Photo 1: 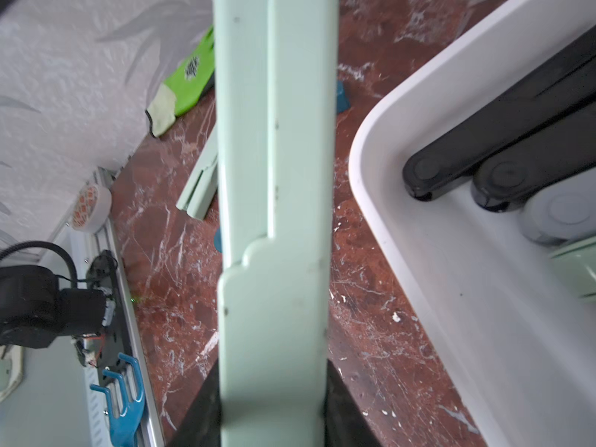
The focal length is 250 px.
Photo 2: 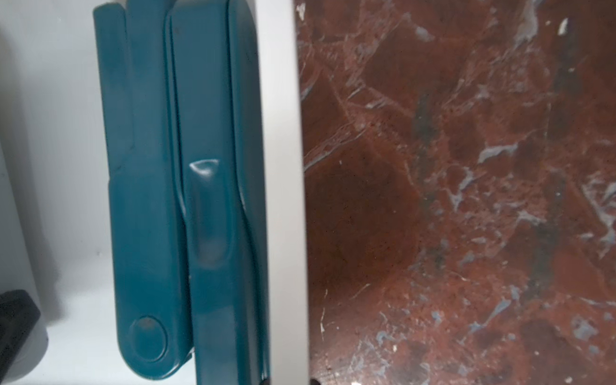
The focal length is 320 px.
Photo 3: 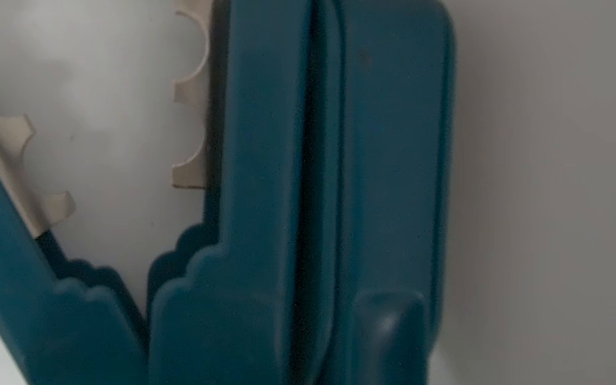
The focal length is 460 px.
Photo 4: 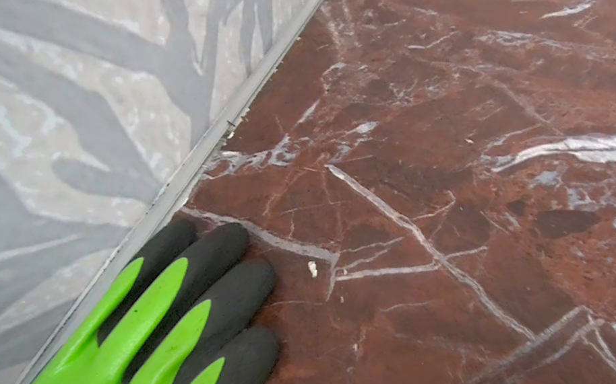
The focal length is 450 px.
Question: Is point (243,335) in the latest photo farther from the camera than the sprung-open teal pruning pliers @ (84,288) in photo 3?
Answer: yes

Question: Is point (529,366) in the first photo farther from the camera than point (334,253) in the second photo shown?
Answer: yes

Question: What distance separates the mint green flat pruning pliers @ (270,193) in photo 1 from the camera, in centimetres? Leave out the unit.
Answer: 6.2

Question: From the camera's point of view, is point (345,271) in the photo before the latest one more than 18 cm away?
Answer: no

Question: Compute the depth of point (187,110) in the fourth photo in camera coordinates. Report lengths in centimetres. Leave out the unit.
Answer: 38.2

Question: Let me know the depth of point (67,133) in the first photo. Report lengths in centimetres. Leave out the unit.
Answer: 45.1

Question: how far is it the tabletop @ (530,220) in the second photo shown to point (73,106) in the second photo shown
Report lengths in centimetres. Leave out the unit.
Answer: 20.8

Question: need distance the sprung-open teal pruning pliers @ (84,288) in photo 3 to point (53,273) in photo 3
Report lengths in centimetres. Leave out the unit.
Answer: 0.7

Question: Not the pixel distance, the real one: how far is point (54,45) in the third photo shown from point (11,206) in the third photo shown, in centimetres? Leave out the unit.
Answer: 3.9

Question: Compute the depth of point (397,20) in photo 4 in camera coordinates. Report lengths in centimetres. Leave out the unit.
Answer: 32.5

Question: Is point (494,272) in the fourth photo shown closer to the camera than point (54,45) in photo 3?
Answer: no

